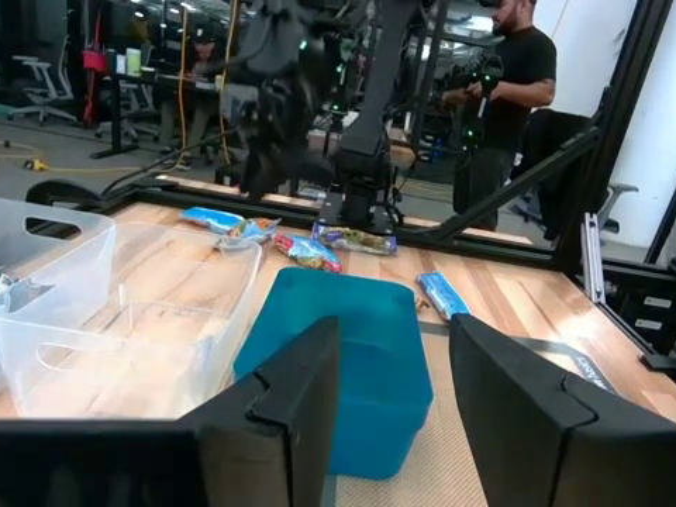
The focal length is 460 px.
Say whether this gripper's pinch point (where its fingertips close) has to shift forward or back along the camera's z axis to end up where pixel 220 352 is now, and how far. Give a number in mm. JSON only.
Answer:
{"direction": "forward", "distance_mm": 262}

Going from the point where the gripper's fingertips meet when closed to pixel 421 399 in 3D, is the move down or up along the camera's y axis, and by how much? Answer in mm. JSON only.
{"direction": "down", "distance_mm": 75}

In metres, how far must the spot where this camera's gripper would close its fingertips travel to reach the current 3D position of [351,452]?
0.210

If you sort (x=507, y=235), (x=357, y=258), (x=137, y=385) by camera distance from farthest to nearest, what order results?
(x=507, y=235)
(x=357, y=258)
(x=137, y=385)

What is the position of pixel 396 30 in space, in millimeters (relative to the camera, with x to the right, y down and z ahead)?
(85, -323, 657)

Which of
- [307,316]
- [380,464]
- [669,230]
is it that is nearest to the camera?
[380,464]

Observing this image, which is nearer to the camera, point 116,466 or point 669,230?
point 116,466

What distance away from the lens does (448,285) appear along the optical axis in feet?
1.985

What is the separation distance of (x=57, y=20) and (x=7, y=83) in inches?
27.97

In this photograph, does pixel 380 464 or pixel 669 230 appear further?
pixel 669 230

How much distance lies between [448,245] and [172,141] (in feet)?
11.357

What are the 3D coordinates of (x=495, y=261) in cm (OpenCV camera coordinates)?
(26.9, 1.3, 76.9)

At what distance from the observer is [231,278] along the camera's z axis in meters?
0.550

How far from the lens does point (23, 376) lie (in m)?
0.302

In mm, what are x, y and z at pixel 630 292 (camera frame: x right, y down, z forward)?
(497, 66, 750)

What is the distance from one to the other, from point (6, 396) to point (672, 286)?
90.3 cm

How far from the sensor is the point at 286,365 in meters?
0.077

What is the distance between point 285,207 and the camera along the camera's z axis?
81.2 centimetres

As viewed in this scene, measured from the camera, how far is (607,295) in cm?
74.8

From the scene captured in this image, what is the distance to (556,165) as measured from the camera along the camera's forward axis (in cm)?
71.3

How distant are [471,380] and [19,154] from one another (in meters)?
4.250

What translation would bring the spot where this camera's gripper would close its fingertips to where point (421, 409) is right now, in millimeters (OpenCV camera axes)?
(36, 73, 161)

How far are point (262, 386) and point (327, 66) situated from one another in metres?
0.472

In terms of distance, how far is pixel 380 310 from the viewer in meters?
0.448

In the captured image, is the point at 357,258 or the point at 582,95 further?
the point at 582,95

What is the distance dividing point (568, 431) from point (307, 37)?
45.9 centimetres

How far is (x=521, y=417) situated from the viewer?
0.068 m
